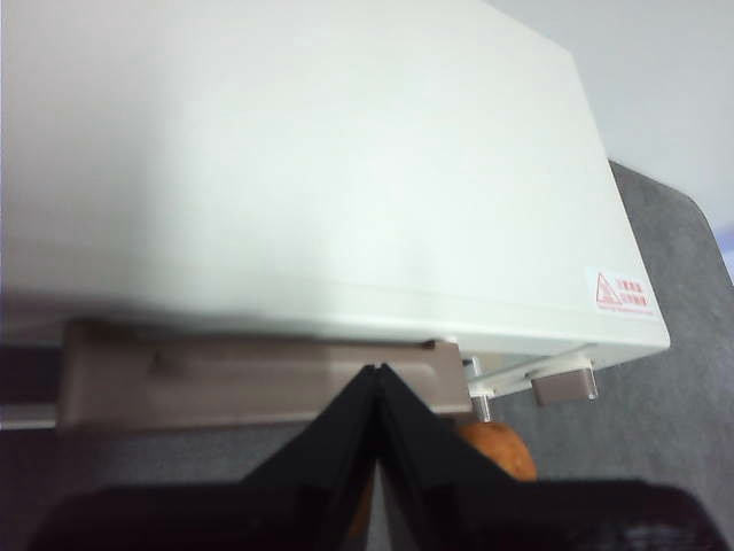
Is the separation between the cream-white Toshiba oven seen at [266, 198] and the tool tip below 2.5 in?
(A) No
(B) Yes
(A)
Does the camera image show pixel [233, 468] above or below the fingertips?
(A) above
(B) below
(B)
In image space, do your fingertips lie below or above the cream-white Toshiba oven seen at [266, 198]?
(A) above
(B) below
(B)
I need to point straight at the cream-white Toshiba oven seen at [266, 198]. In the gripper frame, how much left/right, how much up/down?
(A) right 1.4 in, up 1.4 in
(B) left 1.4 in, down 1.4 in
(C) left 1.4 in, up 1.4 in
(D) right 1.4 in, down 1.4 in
(C)
